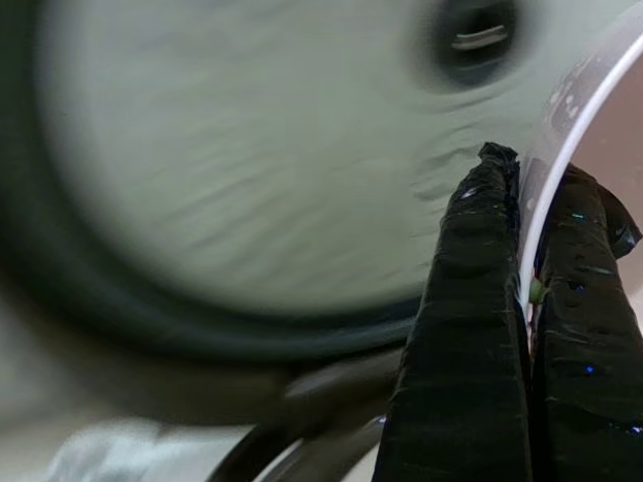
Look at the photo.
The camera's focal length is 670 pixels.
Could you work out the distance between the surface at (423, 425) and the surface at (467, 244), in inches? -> 1.5 inches
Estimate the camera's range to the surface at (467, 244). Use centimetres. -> 10.6 centimetres
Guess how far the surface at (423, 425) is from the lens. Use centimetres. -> 7.7 centimetres
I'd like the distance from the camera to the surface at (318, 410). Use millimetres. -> 269 millimetres
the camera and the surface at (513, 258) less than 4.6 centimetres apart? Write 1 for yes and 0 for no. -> 0
